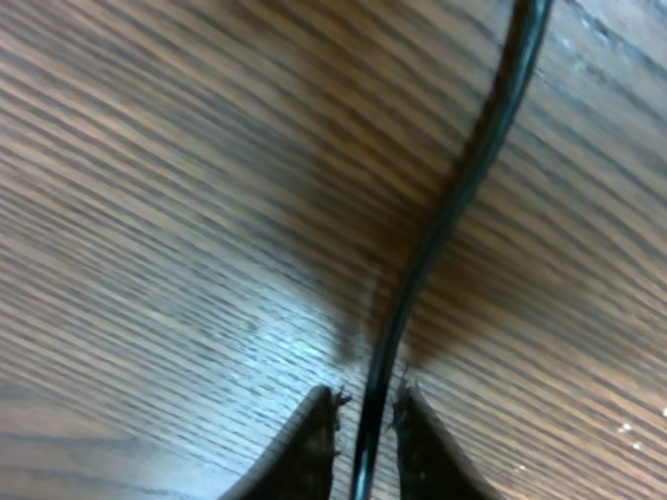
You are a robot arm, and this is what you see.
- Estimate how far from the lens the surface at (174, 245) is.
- approximately 3.9 inches
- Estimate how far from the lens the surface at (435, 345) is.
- approximately 4.0 inches
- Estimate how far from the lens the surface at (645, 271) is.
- approximately 3.5 inches
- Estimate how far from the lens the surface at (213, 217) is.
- approximately 3.8 inches
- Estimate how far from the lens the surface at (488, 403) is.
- approximately 4.2 inches
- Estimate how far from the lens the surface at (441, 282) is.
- approximately 3.7 inches
